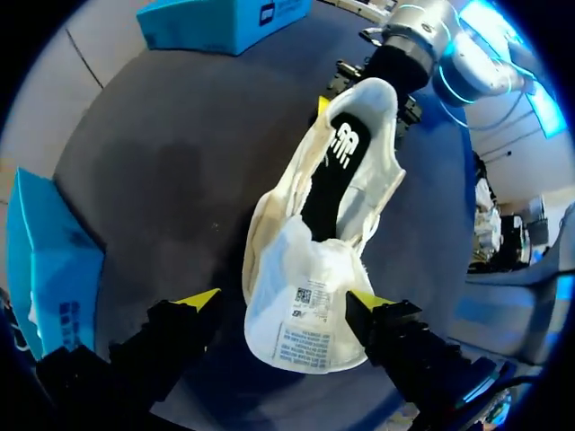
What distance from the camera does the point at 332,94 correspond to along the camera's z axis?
0.638 feet

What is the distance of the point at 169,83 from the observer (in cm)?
23.1

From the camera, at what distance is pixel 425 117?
305 millimetres

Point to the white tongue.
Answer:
[305,314]

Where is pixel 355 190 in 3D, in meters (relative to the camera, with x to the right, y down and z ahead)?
(0.077, -0.032, 0.201)

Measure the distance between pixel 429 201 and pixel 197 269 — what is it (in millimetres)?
379

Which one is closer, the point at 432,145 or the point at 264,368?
the point at 264,368

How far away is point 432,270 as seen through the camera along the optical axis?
0.252 m

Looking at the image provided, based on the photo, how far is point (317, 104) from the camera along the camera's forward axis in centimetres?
25.9

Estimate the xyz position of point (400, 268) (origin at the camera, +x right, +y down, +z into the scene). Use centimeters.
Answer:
(17.2, 7.2, 24.3)

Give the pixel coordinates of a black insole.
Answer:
[333,180]

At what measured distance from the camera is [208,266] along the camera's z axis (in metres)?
0.209

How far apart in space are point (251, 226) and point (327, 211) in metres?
0.085

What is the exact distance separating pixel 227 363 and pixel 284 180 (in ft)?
0.801

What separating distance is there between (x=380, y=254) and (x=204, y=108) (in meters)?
0.337

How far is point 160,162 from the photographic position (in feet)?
0.704

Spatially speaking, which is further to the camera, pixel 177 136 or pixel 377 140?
pixel 177 136

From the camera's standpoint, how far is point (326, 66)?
0.279 meters

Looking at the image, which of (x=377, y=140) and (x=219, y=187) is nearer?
(x=377, y=140)
